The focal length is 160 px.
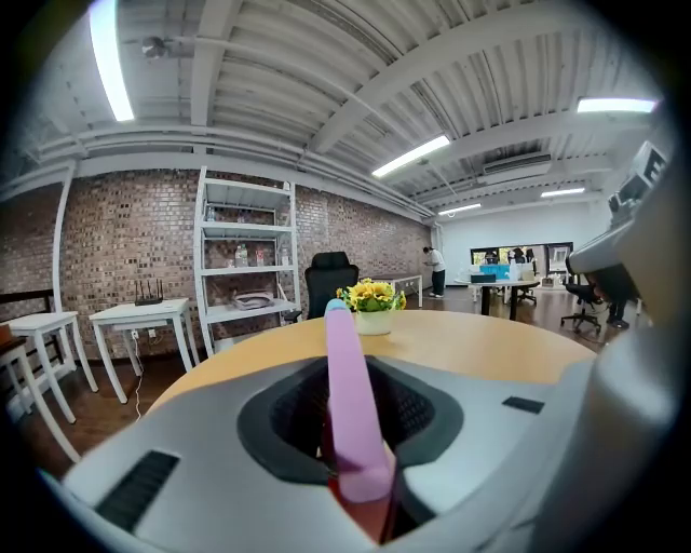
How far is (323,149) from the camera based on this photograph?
6.710 ft

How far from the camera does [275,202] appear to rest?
6.196 feet

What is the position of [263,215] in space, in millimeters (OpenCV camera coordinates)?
(-1143, -840, 2055)

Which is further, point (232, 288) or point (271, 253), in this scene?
point (271, 253)

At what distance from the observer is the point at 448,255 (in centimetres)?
520.6

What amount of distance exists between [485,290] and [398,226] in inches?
124.23

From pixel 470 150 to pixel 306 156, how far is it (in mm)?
2574

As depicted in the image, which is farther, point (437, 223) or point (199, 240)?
point (437, 223)

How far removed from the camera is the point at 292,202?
1.70 metres

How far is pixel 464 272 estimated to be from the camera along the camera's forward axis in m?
1.66

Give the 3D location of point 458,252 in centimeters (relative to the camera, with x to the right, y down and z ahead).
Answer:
(389.0, -81.4, 497.6)

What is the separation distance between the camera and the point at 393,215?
164.73 inches

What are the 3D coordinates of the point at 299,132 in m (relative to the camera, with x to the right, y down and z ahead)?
(-0.701, -2.166, 1.939)

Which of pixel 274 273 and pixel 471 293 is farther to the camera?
pixel 471 293

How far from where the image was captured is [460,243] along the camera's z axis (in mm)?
4884

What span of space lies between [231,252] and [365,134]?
261.0cm

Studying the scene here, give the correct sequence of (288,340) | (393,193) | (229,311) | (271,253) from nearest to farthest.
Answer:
(288,340) → (229,311) → (271,253) → (393,193)

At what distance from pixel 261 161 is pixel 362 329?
278.2 cm

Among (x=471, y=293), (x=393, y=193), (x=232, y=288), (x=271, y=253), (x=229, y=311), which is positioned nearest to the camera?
(x=229, y=311)

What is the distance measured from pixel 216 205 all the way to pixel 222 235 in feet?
1.28

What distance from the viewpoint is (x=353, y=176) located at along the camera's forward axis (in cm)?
270.1

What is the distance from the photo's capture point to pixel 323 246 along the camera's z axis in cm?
272.5

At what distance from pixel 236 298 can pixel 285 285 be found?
857mm
